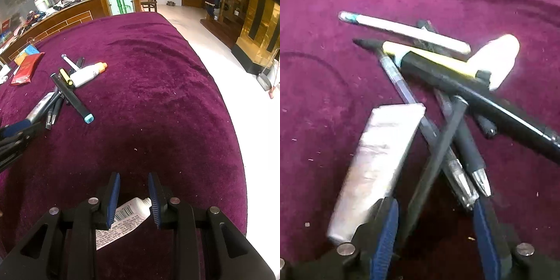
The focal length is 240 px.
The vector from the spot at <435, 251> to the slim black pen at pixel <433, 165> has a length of 48 millimeters.
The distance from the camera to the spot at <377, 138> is 145 millimeters.
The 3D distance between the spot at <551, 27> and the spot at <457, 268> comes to 260 millimeters.
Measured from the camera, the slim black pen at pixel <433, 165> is 131 millimeters away.
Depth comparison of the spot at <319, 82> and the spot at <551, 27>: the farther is the spot at <551, 27>.
